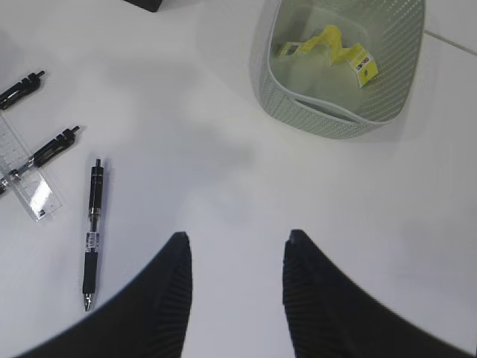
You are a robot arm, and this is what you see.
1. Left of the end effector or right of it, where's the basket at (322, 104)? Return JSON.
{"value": "right"}
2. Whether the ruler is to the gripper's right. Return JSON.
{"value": false}
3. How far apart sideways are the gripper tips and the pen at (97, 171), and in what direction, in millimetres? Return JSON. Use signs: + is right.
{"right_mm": -137}
